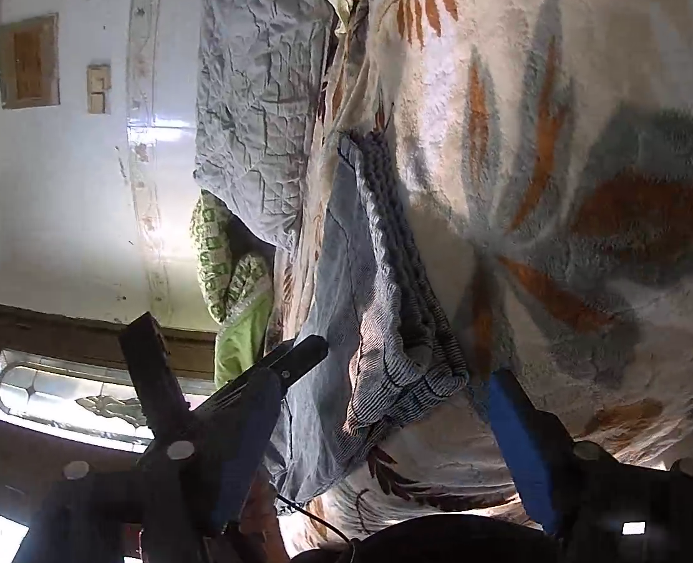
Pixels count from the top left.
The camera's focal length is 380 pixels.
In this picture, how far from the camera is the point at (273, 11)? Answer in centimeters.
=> Approx. 45.8 cm
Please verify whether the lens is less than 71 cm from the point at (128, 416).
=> No
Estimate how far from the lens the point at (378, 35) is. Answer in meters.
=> Approx. 0.267 m
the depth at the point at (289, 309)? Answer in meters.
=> Approx. 0.809 m
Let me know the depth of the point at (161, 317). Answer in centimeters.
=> Approx. 162.4 cm
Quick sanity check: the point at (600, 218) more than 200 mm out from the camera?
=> No
